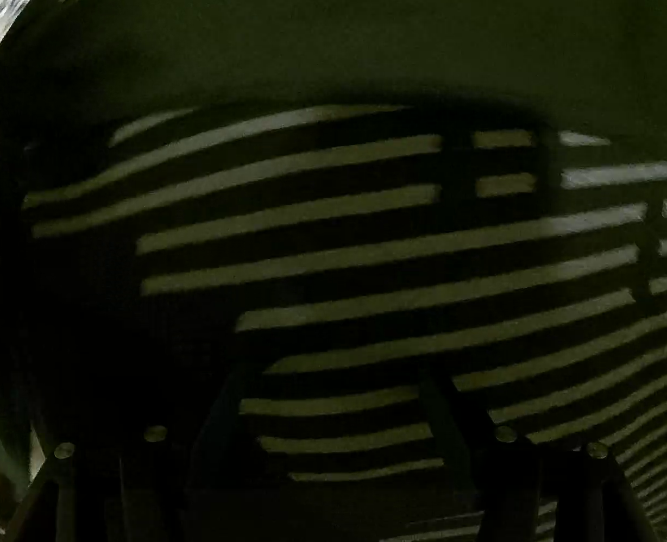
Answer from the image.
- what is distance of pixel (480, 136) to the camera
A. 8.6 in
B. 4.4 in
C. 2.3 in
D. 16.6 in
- B.
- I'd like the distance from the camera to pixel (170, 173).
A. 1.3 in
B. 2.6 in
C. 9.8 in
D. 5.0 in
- D.
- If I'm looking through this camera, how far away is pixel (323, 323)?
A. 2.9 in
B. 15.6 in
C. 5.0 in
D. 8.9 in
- C.
